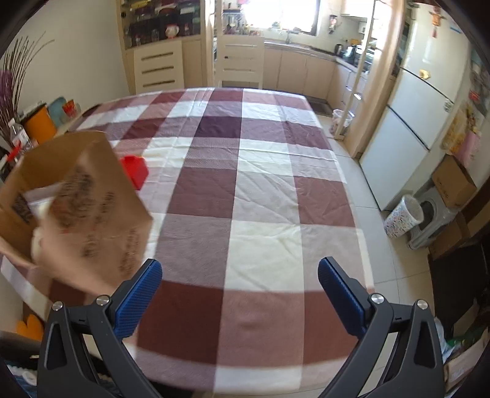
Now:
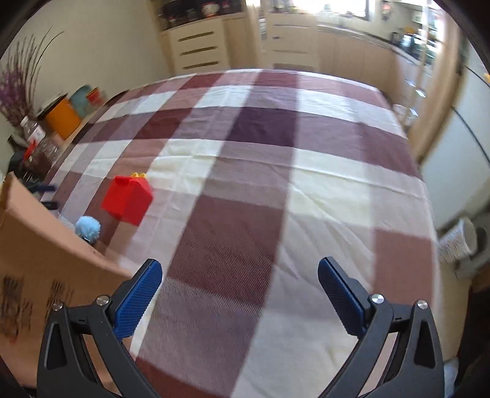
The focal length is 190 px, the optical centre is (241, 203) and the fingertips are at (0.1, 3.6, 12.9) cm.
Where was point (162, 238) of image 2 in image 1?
[160, 193]
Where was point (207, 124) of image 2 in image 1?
[179, 128]
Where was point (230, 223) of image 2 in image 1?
[204, 179]
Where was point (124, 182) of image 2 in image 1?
[131, 159]
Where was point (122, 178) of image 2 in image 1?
[129, 156]
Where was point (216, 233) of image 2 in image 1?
[196, 185]
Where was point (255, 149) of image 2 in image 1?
[214, 141]
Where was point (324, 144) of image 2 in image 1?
[259, 135]
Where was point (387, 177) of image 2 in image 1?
[303, 150]
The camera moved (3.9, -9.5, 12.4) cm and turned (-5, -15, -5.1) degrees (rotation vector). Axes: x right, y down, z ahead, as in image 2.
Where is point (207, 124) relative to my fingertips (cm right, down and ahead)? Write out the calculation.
Same point in image 1: (179, 128)
Lens distortion: too large to triangulate
Estimated depth ≈ 31.1 cm
Right of the camera ≈ -5.9 cm
Down from the camera ≈ -14.1 cm
From the fingertips = (right, down, depth) − fingertips = (-5.9, -14.1, 31.1) − (0.1, 3.6, 12.9) = (-6.0, -17.7, 18.2) cm
Would closing now pinch that exact spot? no
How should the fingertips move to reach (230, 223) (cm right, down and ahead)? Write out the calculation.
Same point in image 1: (204, 179)
Lens distortion: small
Without the rotation = (204, 179) rotated by (5, 15, 5.1) degrees = (257, 161)
Parallax in y = 161 − 223 = -62 px
Pixels from centre = 161 − 203 = -42 px
Depth = (focal length × move down − pixels from centre × move ahead) / parallax = (190 × (-9.5) − (-42) × 12.4) / (-62) = (-1805 − (-520.8)) / (-62) = -1284.2 / (-62) = 20.7 cm
Right of the camera = (x − centre x) × depth / focal length = (230 − 241) × 20.7 / 190 = -1.2 cm
Down from the camera = (y − centre y) × depth / focal length = (223 − 203) × 20.7 / 190 = 2.2 cm
From the fingertips = (right, down, depth) − fingertips = (-1.2, 2.2, 20.7) − (0.1, 3.6, 12.9) = (-1.3, -1.4, 7.8) cm
Would closing now pinch that exact spot? no
